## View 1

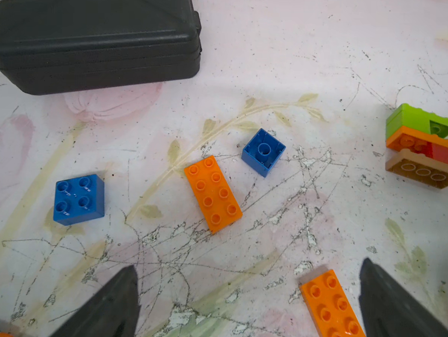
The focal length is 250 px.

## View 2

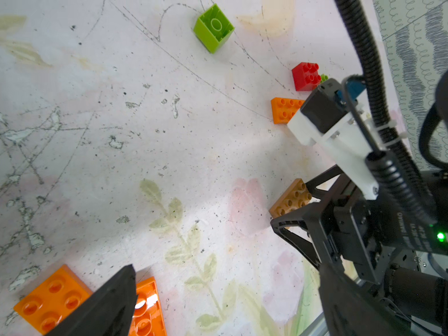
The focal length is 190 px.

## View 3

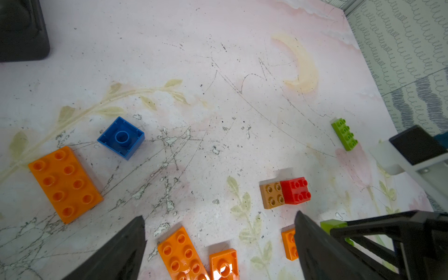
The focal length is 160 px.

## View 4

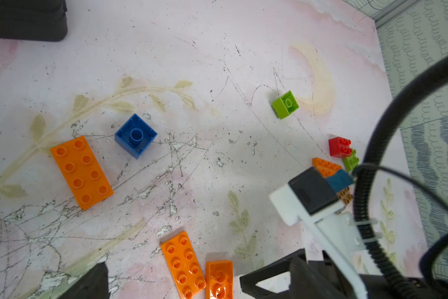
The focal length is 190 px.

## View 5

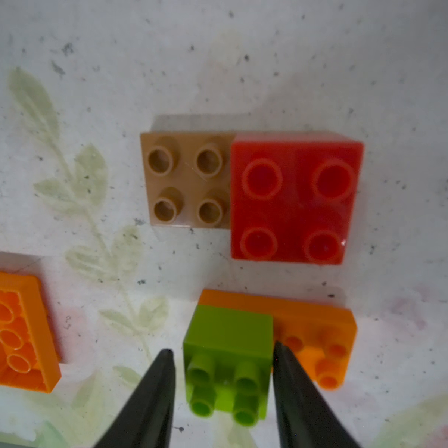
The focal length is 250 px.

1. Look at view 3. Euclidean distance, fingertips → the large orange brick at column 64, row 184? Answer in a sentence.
Distance from the claw tips to the large orange brick at column 64, row 184 is estimated at 6.2 inches.
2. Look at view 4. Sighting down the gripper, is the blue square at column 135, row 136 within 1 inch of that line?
no
